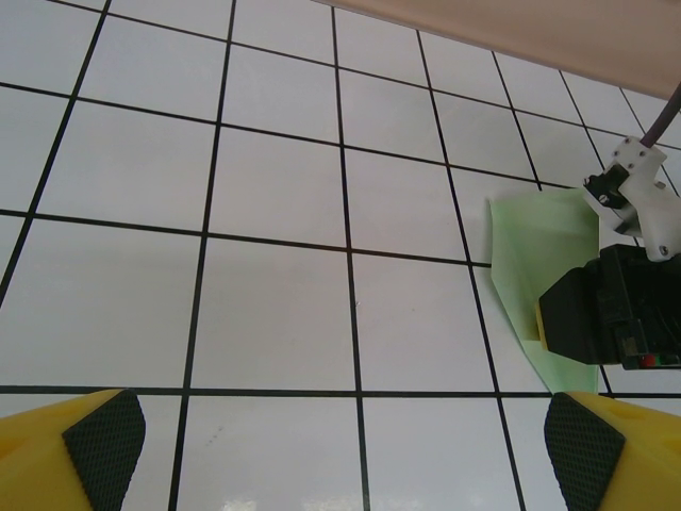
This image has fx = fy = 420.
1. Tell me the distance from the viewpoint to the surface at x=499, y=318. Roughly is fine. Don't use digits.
Thirty-one centimetres.
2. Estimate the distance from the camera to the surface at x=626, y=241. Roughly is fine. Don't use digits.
Forty centimetres.
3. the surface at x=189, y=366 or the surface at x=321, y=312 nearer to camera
The surface at x=189, y=366.
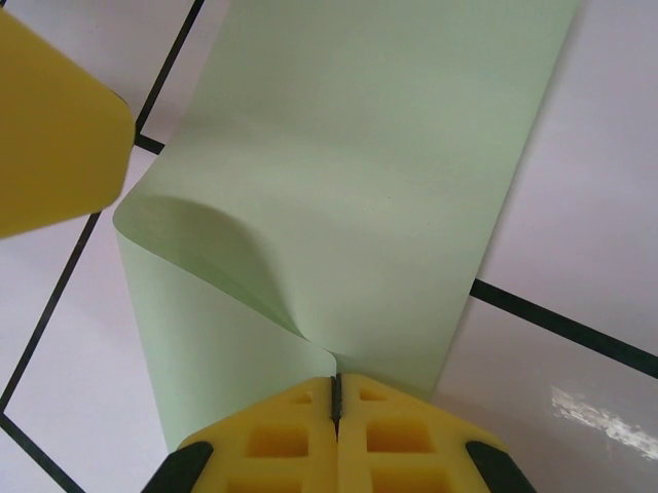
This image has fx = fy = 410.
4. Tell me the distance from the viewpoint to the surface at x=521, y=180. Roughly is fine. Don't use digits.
Nine centimetres.
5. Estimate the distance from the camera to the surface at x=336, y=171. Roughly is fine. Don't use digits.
Eleven centimetres.
